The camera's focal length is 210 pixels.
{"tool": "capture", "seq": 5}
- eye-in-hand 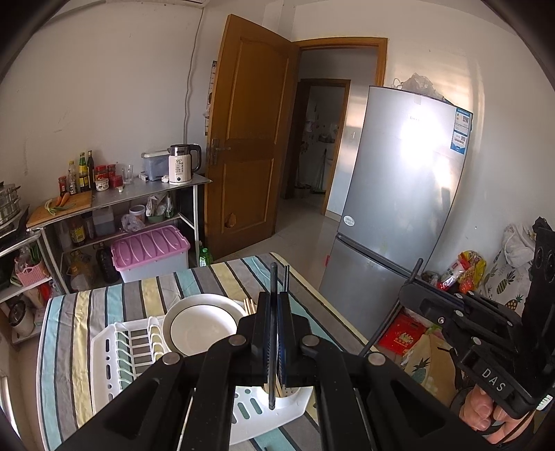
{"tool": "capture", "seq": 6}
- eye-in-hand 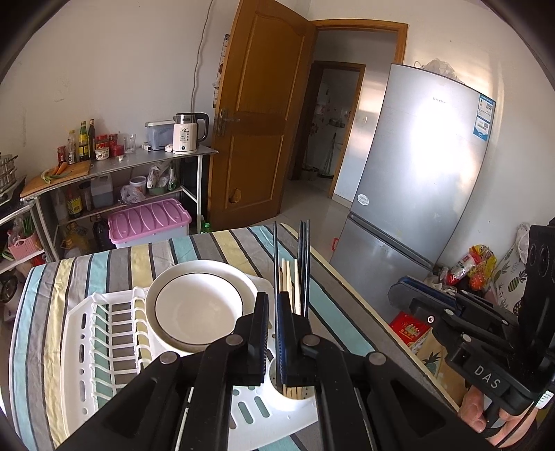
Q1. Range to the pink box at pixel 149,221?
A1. 1.16 m

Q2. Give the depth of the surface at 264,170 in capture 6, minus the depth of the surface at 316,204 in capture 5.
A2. -1.71 m

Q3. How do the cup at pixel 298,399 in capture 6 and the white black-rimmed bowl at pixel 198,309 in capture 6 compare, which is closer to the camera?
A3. The cup

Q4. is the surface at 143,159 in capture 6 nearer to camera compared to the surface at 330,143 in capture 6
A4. Yes

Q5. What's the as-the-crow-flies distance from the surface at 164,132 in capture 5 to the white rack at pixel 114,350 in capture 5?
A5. 1.52 m

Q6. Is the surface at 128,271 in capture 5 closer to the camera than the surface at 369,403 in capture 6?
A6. No

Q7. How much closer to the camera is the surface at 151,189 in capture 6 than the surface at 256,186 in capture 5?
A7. 0.50 m

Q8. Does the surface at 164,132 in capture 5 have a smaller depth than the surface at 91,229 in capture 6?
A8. No

